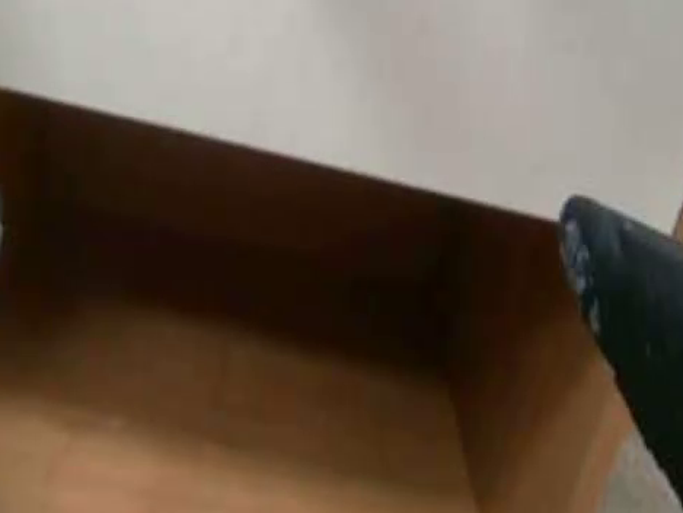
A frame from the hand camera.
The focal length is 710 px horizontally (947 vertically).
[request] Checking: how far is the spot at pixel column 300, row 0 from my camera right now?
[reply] 26.5cm.
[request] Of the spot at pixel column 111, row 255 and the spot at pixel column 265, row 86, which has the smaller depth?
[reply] The spot at pixel column 265, row 86.
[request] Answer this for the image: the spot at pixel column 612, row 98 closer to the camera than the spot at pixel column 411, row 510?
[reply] Yep.
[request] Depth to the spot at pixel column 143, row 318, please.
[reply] 54.9cm.
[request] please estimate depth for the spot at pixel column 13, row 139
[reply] 51.1cm.
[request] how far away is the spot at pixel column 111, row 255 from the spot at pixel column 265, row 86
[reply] 36.4cm.
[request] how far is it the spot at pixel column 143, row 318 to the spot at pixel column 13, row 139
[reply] 14.5cm.
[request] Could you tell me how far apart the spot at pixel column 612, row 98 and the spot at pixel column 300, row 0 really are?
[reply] 12.2cm.
